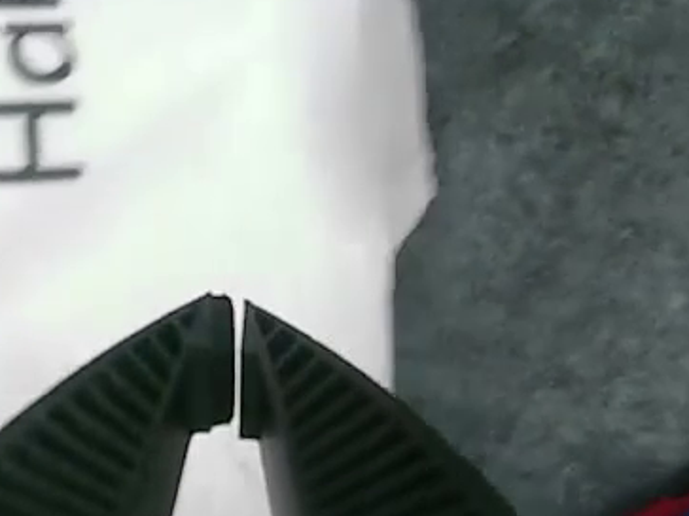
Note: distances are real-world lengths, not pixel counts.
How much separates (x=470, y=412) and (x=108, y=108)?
11.4 centimetres

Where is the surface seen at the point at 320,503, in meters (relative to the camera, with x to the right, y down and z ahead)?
(-0.003, 0.026, 0.093)

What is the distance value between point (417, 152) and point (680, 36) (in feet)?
0.210

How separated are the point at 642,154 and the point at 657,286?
33 mm

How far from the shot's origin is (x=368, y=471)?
97 millimetres

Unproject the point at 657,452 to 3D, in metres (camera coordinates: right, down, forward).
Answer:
(0.078, 0.048, 0.225)

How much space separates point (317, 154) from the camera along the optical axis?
0.610 ft

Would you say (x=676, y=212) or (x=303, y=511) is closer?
(x=303, y=511)

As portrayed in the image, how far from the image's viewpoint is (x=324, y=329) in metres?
0.198

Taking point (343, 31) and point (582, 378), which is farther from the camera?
point (582, 378)

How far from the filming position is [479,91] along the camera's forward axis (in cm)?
19.2

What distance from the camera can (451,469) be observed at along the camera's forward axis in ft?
0.316

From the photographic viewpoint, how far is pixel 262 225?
18.9cm

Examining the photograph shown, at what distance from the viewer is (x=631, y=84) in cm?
19.6

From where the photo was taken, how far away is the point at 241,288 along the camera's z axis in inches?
7.55

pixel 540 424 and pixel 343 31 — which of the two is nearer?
pixel 343 31

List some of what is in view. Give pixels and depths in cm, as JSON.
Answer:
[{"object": "white shirt", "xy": [105, 89], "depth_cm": 17.7}]

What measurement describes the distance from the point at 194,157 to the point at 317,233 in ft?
0.106
